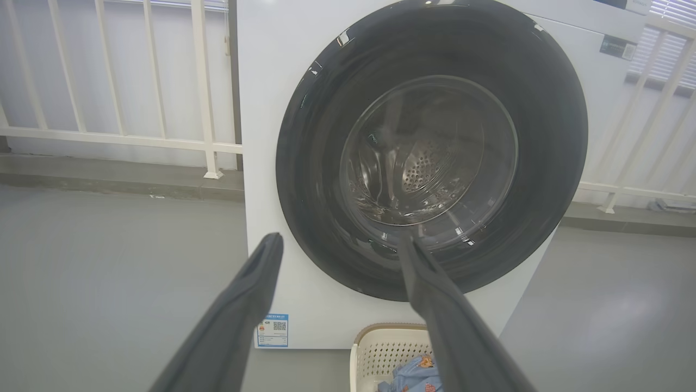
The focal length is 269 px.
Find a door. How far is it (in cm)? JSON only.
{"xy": [315, 180], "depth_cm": 42.6}
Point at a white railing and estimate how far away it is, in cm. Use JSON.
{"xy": [110, 137], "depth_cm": 124.2}
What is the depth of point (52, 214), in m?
1.056
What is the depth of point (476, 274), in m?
0.504
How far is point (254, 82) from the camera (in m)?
0.373
